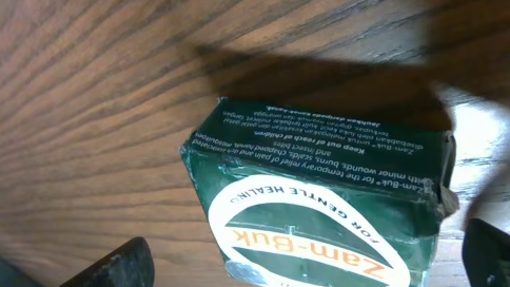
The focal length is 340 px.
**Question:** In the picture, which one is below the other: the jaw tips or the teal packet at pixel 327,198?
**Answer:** the jaw tips

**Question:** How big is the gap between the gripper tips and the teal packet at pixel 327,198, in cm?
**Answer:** 3.0 centimeters

